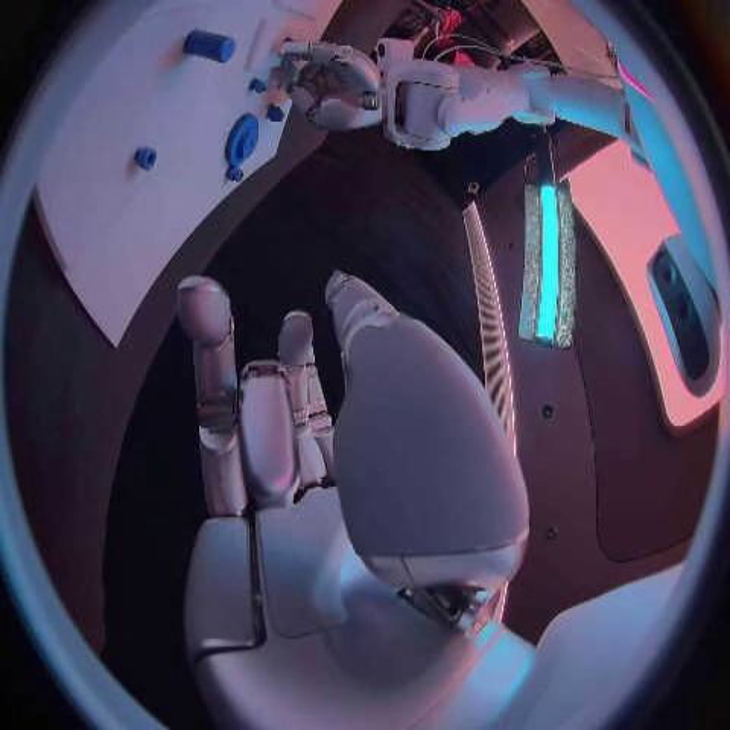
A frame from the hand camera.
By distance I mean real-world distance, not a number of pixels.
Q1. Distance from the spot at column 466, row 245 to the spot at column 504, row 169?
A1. 1.02 metres

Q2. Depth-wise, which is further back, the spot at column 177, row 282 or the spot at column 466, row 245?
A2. the spot at column 466, row 245

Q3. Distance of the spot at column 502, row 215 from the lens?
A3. 1.68 metres

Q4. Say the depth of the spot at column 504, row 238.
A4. 1.61 metres

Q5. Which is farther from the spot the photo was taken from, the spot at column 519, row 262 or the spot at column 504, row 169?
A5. the spot at column 504, row 169

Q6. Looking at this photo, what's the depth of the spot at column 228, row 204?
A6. 0.27 metres

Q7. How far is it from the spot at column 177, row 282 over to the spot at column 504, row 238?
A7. 2.39 metres

